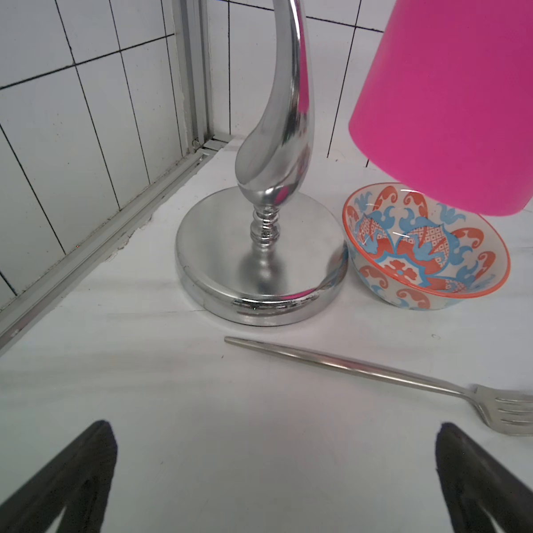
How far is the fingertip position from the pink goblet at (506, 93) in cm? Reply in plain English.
Something like 12.7 cm.

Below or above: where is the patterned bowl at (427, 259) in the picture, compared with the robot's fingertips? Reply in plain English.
The patterned bowl at (427, 259) appears above the robot's fingertips in the picture.

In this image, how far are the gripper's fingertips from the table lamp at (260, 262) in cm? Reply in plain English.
It measures 14.7 cm.

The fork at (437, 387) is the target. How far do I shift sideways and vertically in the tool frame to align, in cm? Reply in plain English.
Move the gripper 10.3 cm right and 6.5 cm down.

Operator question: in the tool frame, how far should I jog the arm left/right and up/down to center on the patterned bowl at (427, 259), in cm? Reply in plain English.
You'd move 13.4 cm right and 2.7 cm down.

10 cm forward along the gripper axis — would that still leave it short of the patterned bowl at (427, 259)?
Yes

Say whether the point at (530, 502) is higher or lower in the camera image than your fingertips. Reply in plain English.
In the camera image, the point at (530, 502) appears lower than the fingertips.

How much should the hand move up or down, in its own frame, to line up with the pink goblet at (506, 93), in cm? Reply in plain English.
Move the gripper 9.2 cm up.

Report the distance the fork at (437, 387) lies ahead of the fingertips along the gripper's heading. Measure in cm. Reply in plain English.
Around 7.8 cm forward.

